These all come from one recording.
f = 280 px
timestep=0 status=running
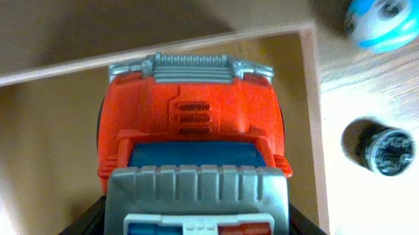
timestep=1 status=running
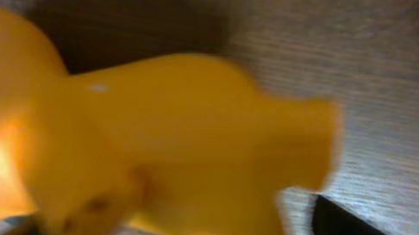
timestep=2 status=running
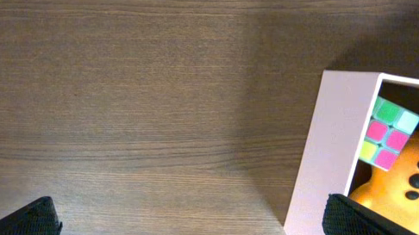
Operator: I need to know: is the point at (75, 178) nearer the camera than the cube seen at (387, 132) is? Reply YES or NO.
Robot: NO.
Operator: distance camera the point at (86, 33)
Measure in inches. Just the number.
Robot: 11.6
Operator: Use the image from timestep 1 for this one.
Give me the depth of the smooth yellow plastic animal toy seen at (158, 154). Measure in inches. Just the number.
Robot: 3.0
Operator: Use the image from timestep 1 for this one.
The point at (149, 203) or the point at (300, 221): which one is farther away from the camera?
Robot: point at (300, 221)
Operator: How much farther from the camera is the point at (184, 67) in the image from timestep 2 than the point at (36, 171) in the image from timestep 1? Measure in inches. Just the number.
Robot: 9.2
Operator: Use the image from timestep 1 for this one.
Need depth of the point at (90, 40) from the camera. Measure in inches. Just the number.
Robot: 4.6
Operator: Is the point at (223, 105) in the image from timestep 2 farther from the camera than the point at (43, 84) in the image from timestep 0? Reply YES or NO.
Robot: YES.
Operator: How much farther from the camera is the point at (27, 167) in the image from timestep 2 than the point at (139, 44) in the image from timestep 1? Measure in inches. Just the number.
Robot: 8.2
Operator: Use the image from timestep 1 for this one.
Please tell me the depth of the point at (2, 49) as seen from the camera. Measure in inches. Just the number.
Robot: 3.1
